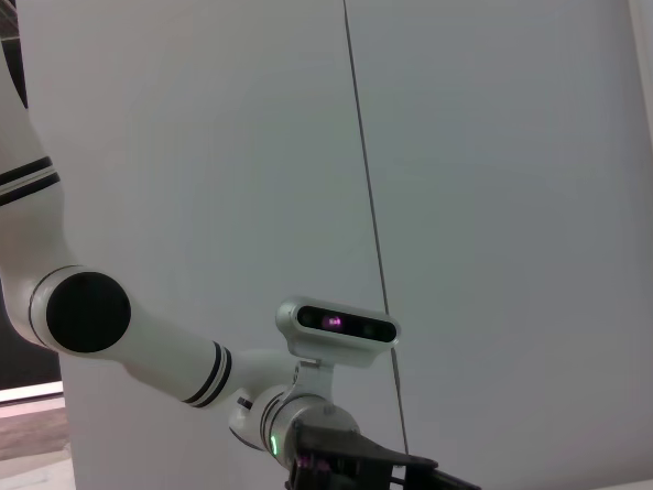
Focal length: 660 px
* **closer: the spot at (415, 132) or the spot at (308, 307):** the spot at (308, 307)
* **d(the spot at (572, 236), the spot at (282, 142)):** 38.2 cm
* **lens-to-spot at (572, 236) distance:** 84.0 cm
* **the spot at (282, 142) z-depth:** 79.7 cm
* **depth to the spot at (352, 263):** 80.4 cm
